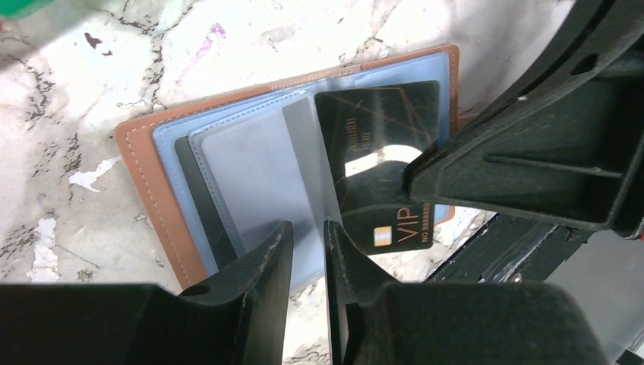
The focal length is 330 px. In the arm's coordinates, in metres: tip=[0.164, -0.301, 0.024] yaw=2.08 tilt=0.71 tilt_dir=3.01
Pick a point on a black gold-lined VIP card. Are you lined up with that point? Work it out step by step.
Black gold-lined VIP card: pixel (379, 121)
Where the gripper would land, going straight down: (303, 223)
Offset right in the picture ≈ 0.033 m
Offset up in the picture ≈ 0.046 m
Picture right, in the arm's axes = (cos(yaw), sin(yaw)) = (cos(2.08), sin(2.08)) = (-0.487, 0.873)
Picture up, in the arm's axes = (-sin(yaw), cos(yaw)) = (-0.873, -0.487)
Move = offset right × picture right + offset up × picture up = 0.033 × (-0.487, 0.873) + 0.046 × (-0.873, -0.487) = (-0.056, 0.006) m
Target = tip + move = (0.164, -0.301) + (-0.056, 0.006) = (0.108, -0.295) m
Length of the move = √((-0.056)² + 0.006²) = 0.056 m
Lined up (within 0.02 m)? 0.056 ≥ 0.02, so no
